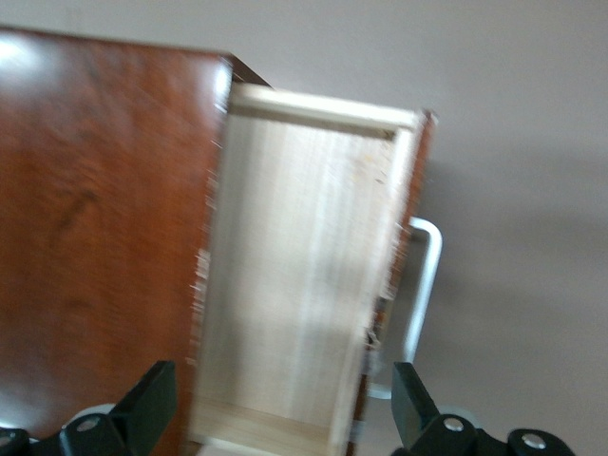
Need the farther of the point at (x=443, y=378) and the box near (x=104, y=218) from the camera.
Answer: Out of the point at (x=443, y=378) and the box near (x=104, y=218), the one further from the camera is the point at (x=443, y=378).
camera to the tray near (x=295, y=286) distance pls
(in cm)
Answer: The estimated depth of the tray near (x=295, y=286) from the camera is 36.3 centimeters.
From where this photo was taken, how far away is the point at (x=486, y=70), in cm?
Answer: The camera is separated from the point at (x=486, y=70) by 41.1 centimeters.
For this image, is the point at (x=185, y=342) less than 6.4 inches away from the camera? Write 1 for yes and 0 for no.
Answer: 0
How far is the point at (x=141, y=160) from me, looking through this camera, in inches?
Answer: The point at (x=141, y=160) is at a depth of 10.8 inches.
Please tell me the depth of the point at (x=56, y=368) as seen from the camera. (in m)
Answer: Looking through the camera, the point at (x=56, y=368) is about 0.316 meters away.
